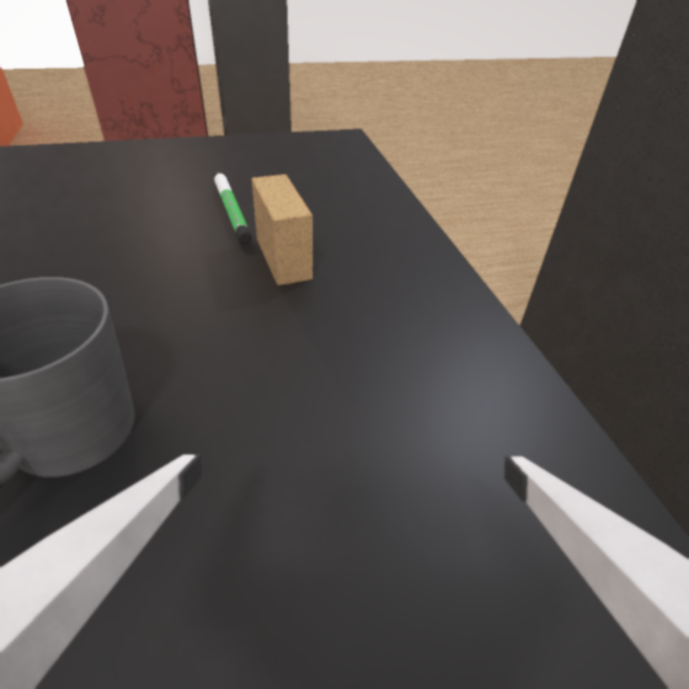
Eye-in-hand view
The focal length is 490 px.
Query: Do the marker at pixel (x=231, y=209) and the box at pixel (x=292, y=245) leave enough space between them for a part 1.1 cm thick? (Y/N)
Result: N
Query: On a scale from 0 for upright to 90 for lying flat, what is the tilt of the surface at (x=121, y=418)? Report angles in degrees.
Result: about 5°
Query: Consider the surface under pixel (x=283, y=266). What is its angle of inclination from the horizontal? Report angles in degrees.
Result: about 89°
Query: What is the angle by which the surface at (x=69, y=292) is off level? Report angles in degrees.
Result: about 88°
